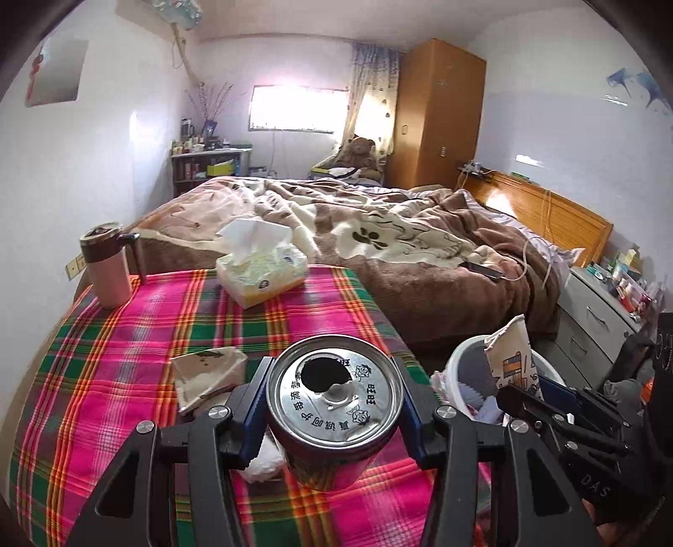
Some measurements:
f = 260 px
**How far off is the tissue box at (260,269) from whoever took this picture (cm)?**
39.0

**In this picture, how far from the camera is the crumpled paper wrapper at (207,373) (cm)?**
25.7

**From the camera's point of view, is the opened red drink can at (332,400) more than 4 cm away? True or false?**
true

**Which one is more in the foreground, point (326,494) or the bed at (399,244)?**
point (326,494)

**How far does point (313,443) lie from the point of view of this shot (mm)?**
77

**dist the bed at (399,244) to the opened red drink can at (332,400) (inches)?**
33.2

